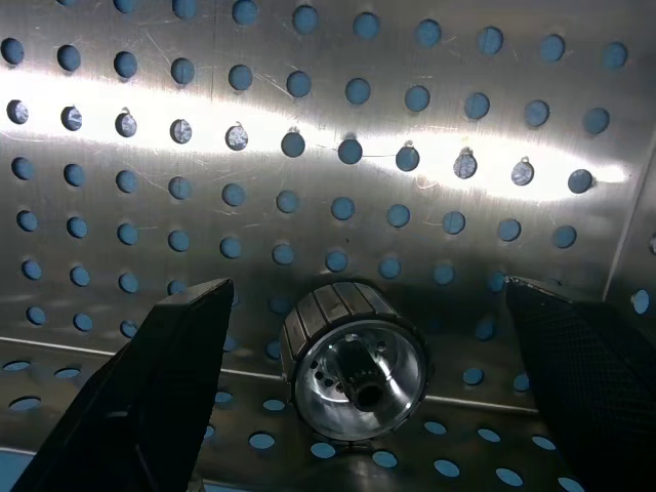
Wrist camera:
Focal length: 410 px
The estimated depth of pixel 578,28 from the camera is 10.9 centimetres.
From where the picture was taken, pixel 351,463 is about 11.0 centimetres away.
The estimated distance from pixel 351,463 to pixel 578,28 is 13.3 centimetres.
In the real scene, pixel 174,254 and pixel 340,95 are separated by 6.9 centimetres, point to point.
The camera is separated from pixel 547,27 by 10.9 centimetres.
